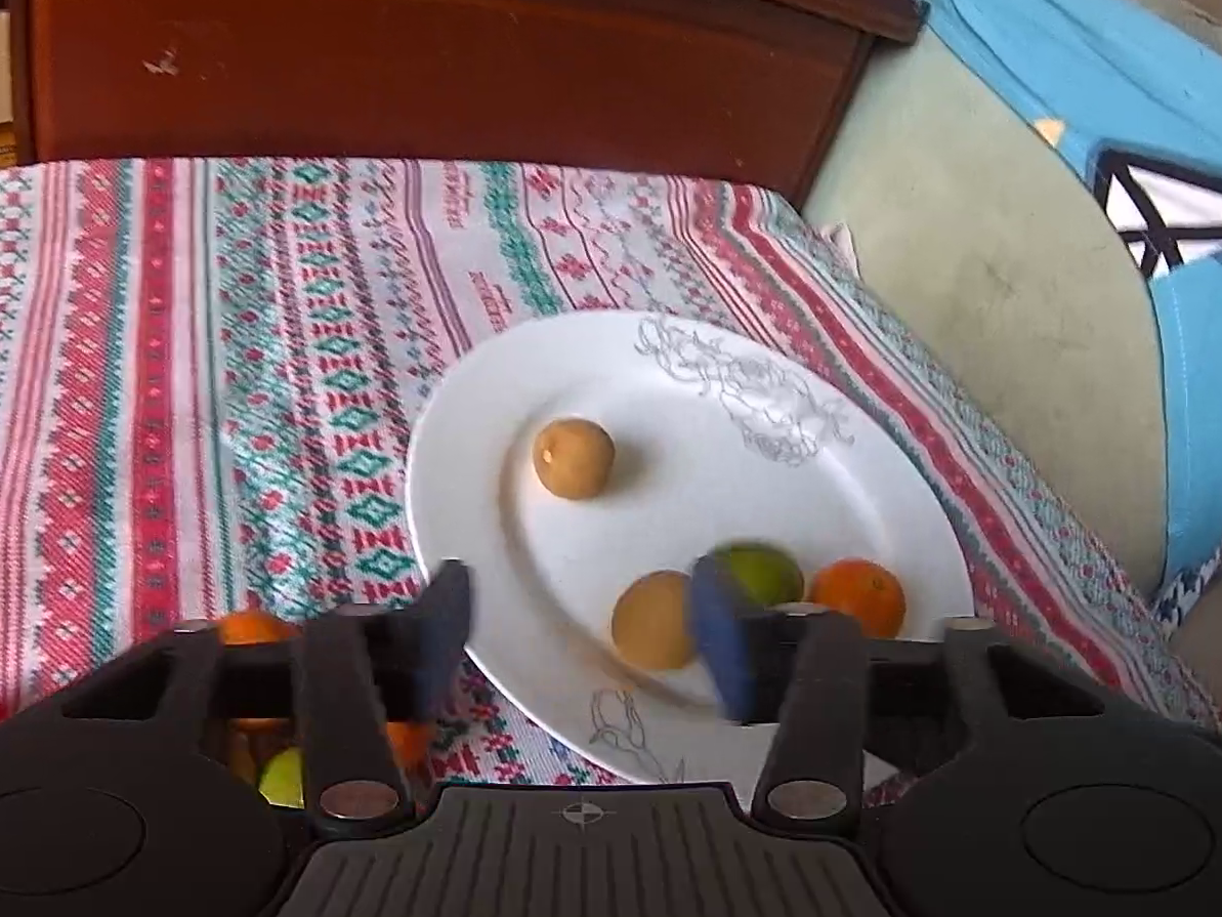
1. The patterned cloth at (69, 409) is the target. Which way does the tan round fruit at (575, 451) have to move in the image to reach it, right or left?
Left
2. Is the tan round fruit at (575, 451) slimmer than 1 cm? Write 1 for yes and 0 for no.
0
